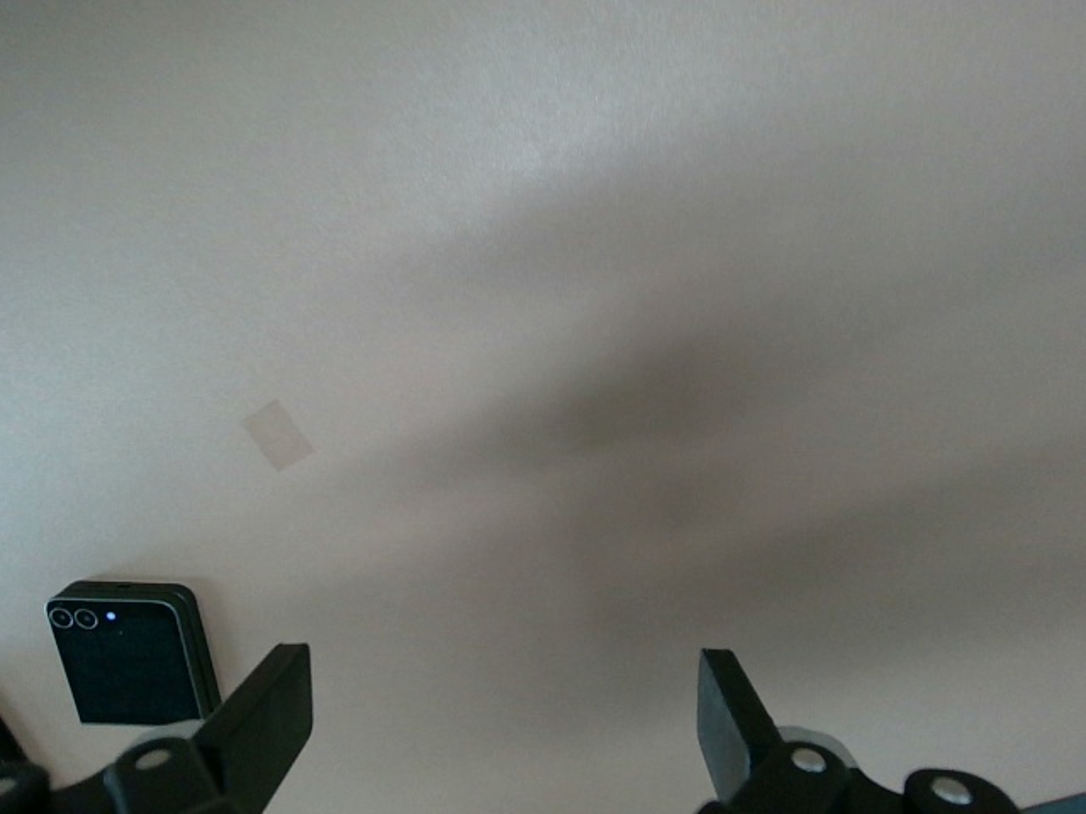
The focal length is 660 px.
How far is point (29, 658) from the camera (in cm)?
37.2
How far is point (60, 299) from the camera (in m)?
0.293
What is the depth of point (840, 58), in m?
0.237
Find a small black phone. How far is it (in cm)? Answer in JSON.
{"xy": [129, 636], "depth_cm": 33.8}
